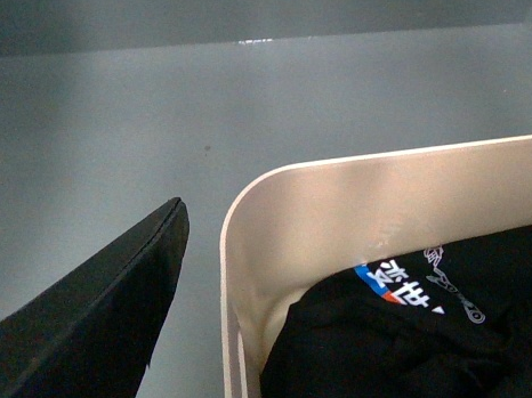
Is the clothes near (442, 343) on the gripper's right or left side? right
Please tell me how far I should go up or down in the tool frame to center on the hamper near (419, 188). down: 0.128 metres
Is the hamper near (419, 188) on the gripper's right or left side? right
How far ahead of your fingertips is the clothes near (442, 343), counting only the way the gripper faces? about 0.162 metres
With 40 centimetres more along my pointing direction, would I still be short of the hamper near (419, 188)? no
